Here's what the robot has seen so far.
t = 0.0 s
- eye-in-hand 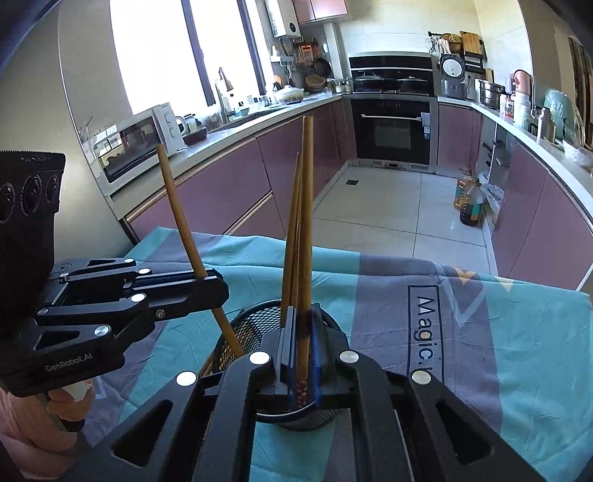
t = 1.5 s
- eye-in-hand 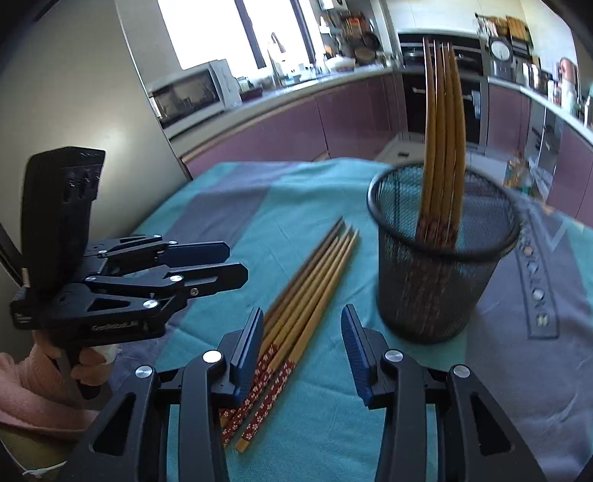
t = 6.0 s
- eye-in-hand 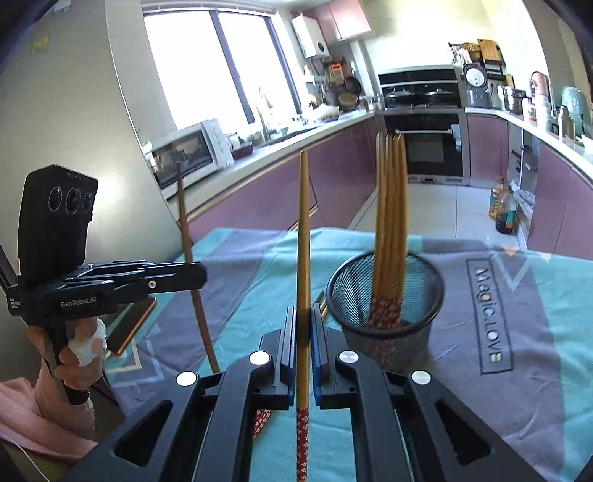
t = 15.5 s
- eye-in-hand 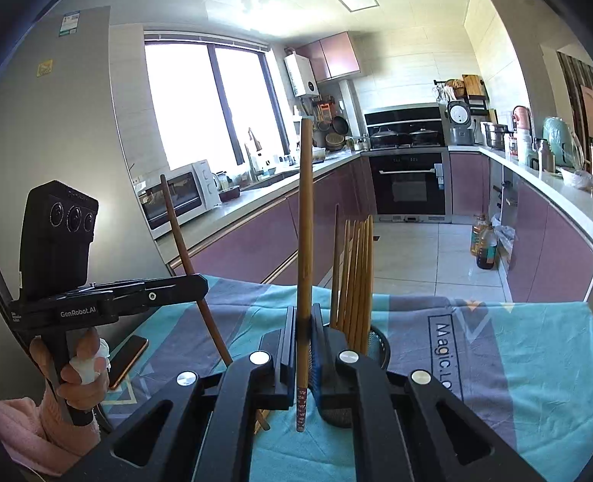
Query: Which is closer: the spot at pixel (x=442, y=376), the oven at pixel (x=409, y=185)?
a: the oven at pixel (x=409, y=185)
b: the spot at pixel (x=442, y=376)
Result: b: the spot at pixel (x=442, y=376)
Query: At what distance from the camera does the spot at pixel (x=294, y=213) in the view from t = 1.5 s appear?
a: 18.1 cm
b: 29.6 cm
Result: b: 29.6 cm
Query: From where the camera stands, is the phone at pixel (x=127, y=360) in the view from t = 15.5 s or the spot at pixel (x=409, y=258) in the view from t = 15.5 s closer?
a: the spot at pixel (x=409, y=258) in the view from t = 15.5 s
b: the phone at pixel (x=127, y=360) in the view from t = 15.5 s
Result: b: the phone at pixel (x=127, y=360) in the view from t = 15.5 s
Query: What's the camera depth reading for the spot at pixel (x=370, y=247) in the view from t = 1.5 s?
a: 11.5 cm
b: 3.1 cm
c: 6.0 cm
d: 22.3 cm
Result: d: 22.3 cm
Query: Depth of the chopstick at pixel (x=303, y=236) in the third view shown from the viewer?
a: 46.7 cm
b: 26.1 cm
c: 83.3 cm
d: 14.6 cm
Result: d: 14.6 cm
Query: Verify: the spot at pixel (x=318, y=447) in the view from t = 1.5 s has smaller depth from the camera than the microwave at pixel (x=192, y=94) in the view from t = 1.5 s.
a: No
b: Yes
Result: b: Yes
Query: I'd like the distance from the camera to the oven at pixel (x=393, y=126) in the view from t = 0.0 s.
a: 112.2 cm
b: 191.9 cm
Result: b: 191.9 cm
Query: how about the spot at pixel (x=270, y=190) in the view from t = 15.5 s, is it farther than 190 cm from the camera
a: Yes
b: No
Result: b: No
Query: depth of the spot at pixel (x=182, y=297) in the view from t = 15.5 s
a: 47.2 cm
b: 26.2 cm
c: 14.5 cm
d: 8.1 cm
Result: c: 14.5 cm
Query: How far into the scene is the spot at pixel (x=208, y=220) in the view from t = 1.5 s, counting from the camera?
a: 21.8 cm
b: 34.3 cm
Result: b: 34.3 cm
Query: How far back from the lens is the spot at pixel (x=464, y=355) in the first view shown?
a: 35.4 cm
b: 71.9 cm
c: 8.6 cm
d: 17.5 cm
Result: d: 17.5 cm
